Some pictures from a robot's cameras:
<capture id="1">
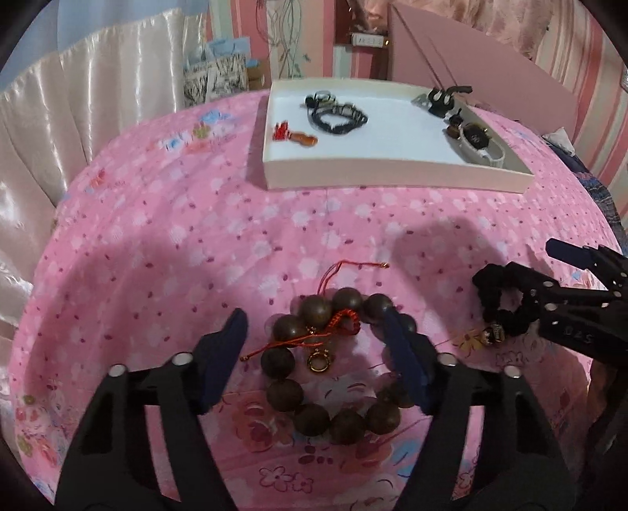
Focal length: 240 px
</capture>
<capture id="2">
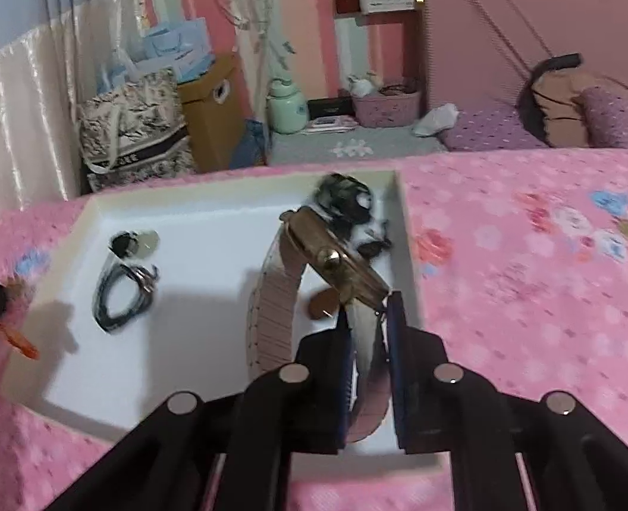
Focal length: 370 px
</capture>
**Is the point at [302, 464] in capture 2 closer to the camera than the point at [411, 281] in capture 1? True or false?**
False

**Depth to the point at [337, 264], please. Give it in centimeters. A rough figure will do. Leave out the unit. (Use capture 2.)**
10

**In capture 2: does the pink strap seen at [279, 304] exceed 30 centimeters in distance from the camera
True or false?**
False

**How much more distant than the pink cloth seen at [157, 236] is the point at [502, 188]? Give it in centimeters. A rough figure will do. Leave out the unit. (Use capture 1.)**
4

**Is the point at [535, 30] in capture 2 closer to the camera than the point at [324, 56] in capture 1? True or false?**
True

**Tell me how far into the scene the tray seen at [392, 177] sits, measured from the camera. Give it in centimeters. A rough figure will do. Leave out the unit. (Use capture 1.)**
21

